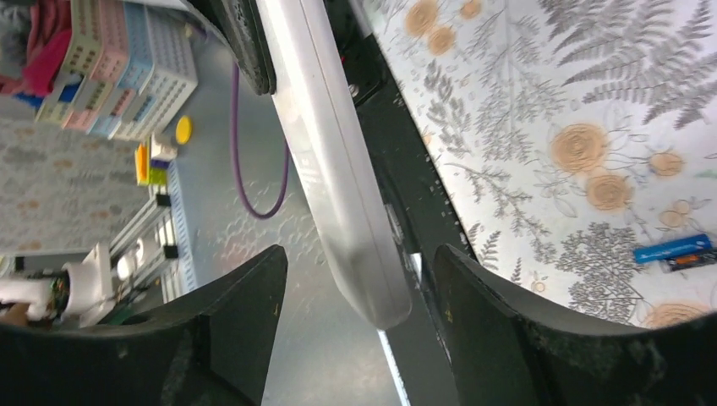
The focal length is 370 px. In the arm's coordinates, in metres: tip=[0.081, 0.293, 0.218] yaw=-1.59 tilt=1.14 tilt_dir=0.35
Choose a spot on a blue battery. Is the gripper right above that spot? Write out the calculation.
Blue battery: at (681, 247)
Where the gripper would land: (359, 252)
Gap right in the picture: about 0.110 m
Gap up in the picture: about 0.003 m
Picture right, in the arm's axes = (cos(yaw), sin(yaw)) = (cos(-1.59), sin(-1.59)) = (-0.019, -1.000)
Picture up, in the arm's axes = (-sin(yaw), cos(yaw)) = (1.000, -0.019)
Move = gap right * picture right + gap up * picture up = 0.110 * (-0.019, -1.000) + 0.003 * (1.000, -0.019) = (0.001, -0.110) m
New position = tip + move = (0.081, 0.293) + (0.001, -0.110) = (0.082, 0.183) m
Length of the move = sqrt(0.001^2 + (-0.110)^2) = 0.110 m
Lined up (within 0.02 m)? 0.110 >= 0.02, so no
